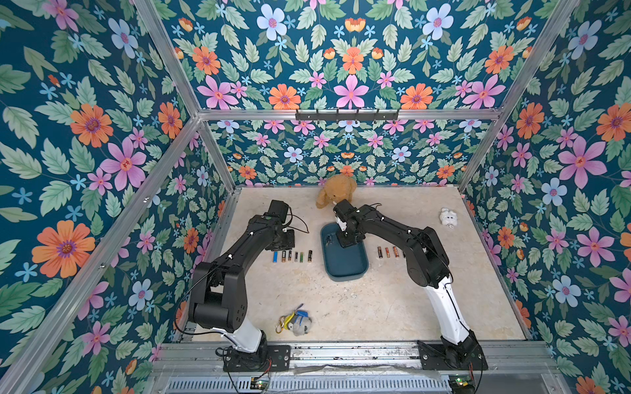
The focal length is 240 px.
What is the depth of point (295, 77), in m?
0.853
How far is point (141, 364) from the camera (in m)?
0.707
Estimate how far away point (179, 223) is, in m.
0.895
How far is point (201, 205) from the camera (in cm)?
103.2
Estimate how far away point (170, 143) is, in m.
0.829
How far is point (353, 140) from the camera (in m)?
1.064
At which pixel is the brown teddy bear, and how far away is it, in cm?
(336, 186), 98.2 cm
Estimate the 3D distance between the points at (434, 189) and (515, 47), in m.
0.626
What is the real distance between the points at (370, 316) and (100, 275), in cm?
75.2
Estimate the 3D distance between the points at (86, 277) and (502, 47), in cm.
130.4
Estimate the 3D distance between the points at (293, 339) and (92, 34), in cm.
97.4
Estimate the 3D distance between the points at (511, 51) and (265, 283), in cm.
117.6
